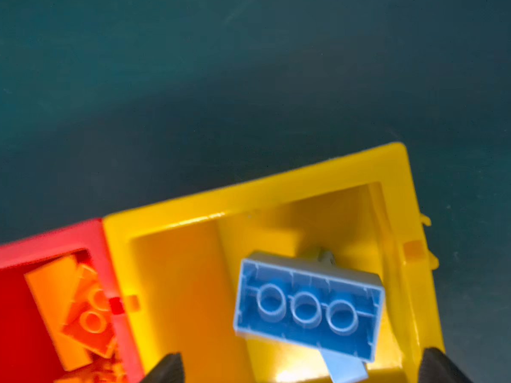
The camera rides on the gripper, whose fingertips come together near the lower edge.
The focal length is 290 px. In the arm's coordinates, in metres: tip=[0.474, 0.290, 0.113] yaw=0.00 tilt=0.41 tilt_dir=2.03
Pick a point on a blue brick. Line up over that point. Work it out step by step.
Blue brick: at (306, 308)
Where the gripper would land: (299, 324)
Error right in the picture ≈ 0.002 m
Error up in the picture ≈ 0.005 m
Picture right, in the arm's axes = (cos(yaw), sin(yaw)) = (cos(0.00), sin(0.00)) = (1.000, 0.000)
Picture up, in the arm's axes = (-sin(yaw), cos(yaw)) = (0.000, 1.000)
Move = error right × picture right + error up × picture up = 0.002 × (1.000, 0.000) + 0.005 × (0.000, 1.000) = (0.002, 0.005) m
Target = tip + move = (0.474, 0.290) + (0.002, 0.005) = (0.476, 0.295) m
Distance to move = √(0.002² + 0.005²) = 0.005 m
Lined up already (within 0.02 m)? 0.005 < 0.02, so yes
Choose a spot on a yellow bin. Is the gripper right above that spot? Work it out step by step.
Yellow bin: at (255, 197)
Where the gripper would land: (299, 324)
Error right in the picture ≈ -0.014 m
Error up in the picture ≈ 0.052 m
Picture right, in the arm's axes = (cos(yaw), sin(yaw)) = (cos(0.00), sin(0.00)) = (1.000, 0.000)
Picture up, in the arm's axes = (-sin(yaw), cos(yaw)) = (0.000, 1.000)
Move = error right × picture right + error up × picture up = -0.014 × (1.000, 0.000) + 0.052 × (0.000, 1.000) = (-0.014, 0.052) m
Target = tip + move = (0.474, 0.290) + (-0.014, 0.052) = (0.460, 0.342) m
Distance to move = √((-0.014)² + 0.052²) = 0.054 m
Lined up (within 0.02 m)? 0.054 ≥ 0.02, so no
